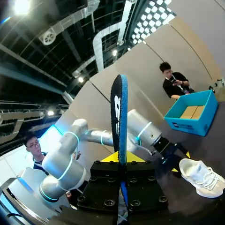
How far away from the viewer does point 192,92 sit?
1200mm

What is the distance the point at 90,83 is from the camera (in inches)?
65.94

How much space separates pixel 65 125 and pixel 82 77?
467.3 cm

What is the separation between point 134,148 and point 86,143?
1805mm

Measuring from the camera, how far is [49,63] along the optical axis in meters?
3.57

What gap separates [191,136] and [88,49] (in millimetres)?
5919

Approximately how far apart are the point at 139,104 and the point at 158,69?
842mm

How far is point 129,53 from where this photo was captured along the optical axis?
173.4cm

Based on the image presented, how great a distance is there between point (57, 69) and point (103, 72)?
4191mm

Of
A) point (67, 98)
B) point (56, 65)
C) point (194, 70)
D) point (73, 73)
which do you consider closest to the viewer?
point (194, 70)

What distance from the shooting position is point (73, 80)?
5.87 m

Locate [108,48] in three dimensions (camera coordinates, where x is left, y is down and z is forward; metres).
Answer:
(0.392, -4.098, 5.334)

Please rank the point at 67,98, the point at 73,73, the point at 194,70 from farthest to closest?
1. the point at 67,98
2. the point at 73,73
3. the point at 194,70

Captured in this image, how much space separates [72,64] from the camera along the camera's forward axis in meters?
5.06

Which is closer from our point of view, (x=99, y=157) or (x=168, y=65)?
(x=168, y=65)

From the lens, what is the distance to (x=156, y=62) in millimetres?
1695

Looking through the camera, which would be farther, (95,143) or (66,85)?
(66,85)

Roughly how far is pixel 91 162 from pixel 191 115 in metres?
2.06

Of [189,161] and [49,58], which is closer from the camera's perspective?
[189,161]

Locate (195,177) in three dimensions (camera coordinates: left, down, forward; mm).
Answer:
(-290, 236, 200)

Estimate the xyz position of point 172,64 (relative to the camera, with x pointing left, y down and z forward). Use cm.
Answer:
(-121.3, -102.7, 160.8)

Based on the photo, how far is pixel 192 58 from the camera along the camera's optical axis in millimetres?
1363

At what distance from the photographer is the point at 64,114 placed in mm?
1968
